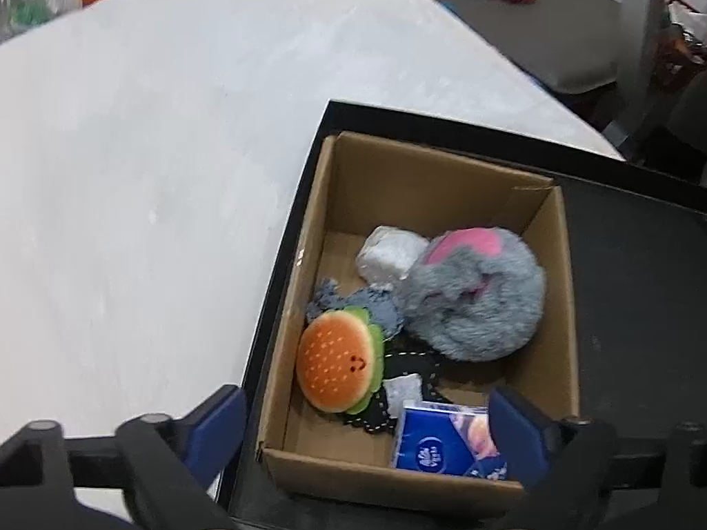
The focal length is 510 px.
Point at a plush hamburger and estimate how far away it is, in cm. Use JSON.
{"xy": [338, 366], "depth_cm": 28.0}
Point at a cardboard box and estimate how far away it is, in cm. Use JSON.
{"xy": [368, 183], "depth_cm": 34.6}
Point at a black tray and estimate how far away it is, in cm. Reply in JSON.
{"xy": [668, 332], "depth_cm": 37.9}
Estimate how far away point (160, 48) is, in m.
0.513
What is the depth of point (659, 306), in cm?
39.2
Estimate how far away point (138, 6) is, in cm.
56.2
